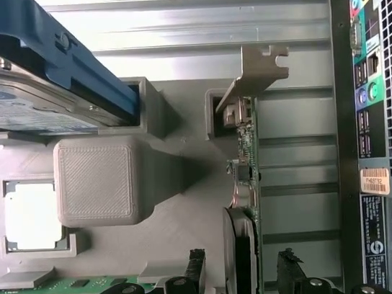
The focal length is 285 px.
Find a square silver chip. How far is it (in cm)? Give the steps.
Location: (29, 214)
Edges: (32, 184), (34, 249)
Size in the image = √((34 - 32)² + (249 - 184)²) = 65 px
Actual size ≈ 5.0 cm
Depth = focal length × actual size / size in the image = 285 × 5.0 / 65 = 21.9 cm
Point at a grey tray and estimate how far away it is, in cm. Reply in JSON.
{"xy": [173, 211], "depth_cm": 23.0}
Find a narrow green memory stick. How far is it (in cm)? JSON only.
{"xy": [65, 286], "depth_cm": 20.9}
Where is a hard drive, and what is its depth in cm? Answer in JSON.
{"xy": [37, 102], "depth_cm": 12.5}
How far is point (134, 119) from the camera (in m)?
0.190
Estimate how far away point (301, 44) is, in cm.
23.5
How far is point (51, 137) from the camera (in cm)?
22.4
